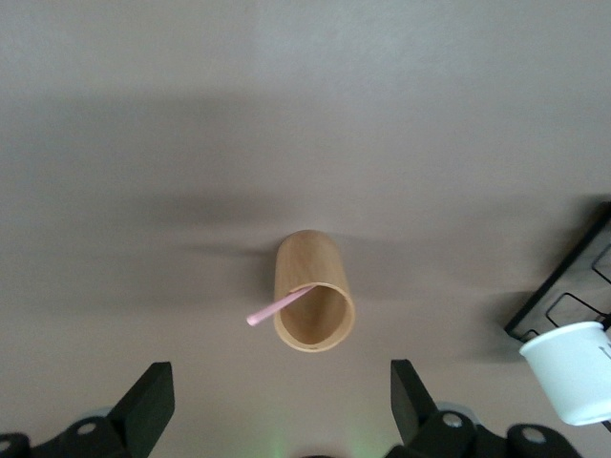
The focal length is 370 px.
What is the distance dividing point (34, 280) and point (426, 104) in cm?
52.2

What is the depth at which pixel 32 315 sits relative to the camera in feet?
1.60

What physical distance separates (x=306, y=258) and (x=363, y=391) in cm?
29.8

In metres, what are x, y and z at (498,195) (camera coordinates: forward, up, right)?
(0.447, 0.043, 0.232)

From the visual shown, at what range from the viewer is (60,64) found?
1.210ft

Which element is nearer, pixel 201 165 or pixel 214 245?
pixel 201 165

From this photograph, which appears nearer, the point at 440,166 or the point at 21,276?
the point at 440,166

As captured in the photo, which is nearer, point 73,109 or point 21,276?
point 73,109

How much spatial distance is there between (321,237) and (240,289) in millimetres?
132

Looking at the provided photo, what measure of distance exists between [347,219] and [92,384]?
44.7 centimetres

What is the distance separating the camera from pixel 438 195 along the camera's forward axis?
44.3 centimetres

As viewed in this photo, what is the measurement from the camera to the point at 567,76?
394 millimetres

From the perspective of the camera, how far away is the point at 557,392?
400 mm

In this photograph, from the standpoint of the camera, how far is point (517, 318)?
1.694 feet

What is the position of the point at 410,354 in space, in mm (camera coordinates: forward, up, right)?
(544, -183, 152)

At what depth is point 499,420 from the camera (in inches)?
24.05

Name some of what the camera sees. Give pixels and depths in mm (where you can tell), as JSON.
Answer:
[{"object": "black wire rack", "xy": [562, 297]}, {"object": "brown cup", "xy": [310, 262], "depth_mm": 379}, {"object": "pale-pink chopstick", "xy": [277, 308], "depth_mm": 335}, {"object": "white cup", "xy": [573, 372], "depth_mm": 392}]

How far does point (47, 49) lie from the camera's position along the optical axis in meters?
0.36
